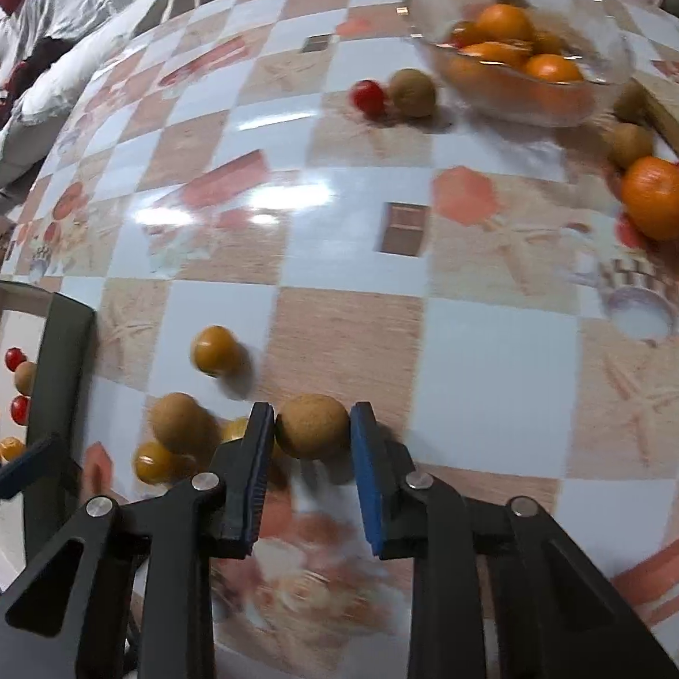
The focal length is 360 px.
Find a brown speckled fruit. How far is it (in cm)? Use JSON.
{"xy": [313, 427], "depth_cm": 10.8}
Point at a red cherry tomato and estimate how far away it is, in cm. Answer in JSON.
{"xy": [365, 94], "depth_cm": 15.2}
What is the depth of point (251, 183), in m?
0.181
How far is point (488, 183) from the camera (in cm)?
13.6
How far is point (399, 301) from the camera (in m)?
0.139
